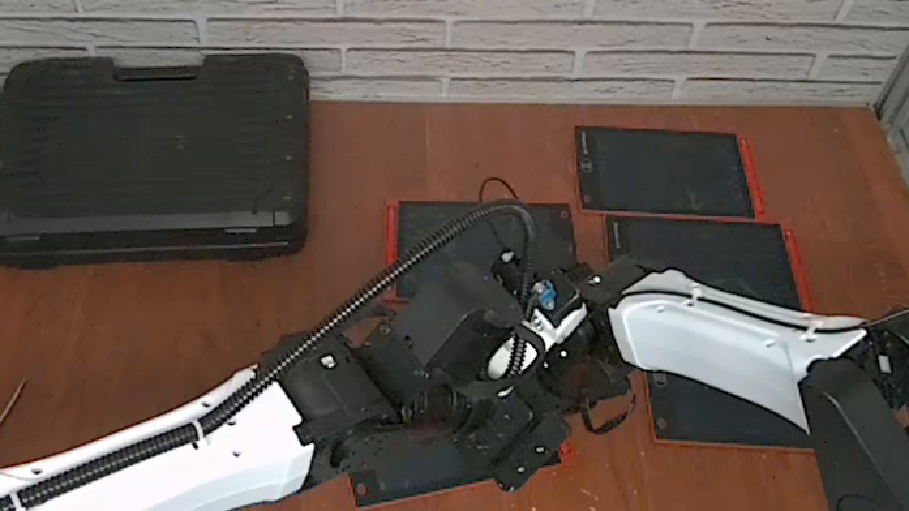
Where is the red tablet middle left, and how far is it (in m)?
(494, 266), 0.818 m
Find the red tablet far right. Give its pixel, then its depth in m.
(668, 171), 1.161 m
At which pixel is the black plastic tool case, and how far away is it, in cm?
(82, 159), 106.9 cm
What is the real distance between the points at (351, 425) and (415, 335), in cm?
7.3
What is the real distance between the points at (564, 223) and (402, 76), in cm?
29.6
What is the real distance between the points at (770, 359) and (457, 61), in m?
0.730
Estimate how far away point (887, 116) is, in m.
1.248
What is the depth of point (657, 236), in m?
1.096
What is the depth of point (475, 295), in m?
0.585
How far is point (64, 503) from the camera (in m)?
0.453
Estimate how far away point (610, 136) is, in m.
1.195
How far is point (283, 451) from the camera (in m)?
0.510
